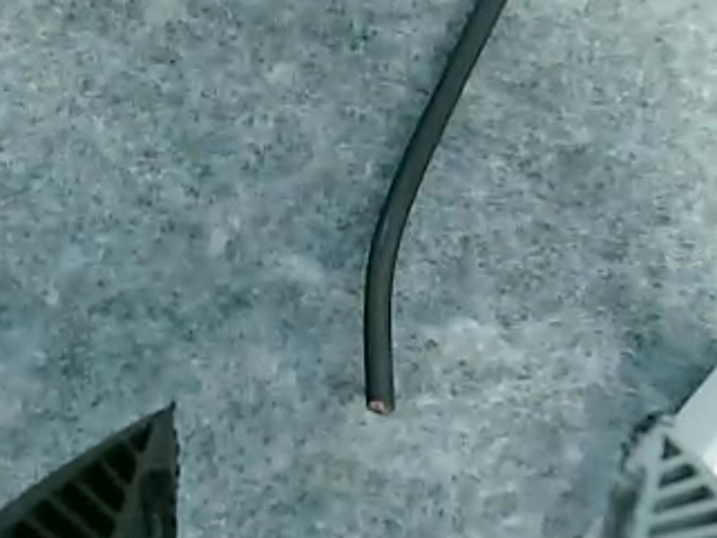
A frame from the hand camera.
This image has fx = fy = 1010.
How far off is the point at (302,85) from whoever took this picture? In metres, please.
That's 0.231 metres.
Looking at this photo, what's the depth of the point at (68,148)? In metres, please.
Roughly 0.230 metres from the viewpoint.
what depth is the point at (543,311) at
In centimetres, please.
Around 20.0 centimetres.
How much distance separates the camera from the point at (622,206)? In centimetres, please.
Its depth is about 20.6 centimetres.
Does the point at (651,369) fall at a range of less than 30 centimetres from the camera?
yes
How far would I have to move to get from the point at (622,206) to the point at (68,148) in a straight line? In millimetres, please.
Just about 122 millimetres.
